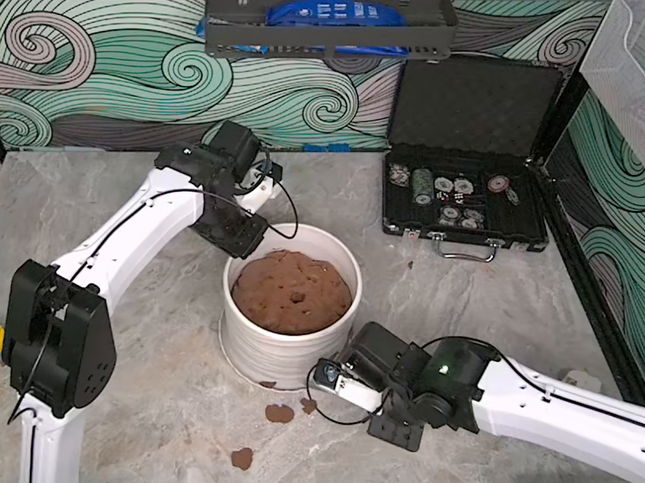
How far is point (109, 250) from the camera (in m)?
0.556
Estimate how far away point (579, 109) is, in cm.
114.9
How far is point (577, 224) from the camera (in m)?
1.157
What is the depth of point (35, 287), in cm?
51.3
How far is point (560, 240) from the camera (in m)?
1.111
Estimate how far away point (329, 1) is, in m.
0.955
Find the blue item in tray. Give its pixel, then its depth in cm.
(307, 12), 94.4 cm
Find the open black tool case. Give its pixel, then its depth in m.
(460, 174), 1.185 m
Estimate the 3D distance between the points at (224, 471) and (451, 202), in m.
0.654
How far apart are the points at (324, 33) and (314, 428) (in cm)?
61.3
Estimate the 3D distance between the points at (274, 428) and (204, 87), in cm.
66.0
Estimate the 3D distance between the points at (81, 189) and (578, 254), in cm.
99.9
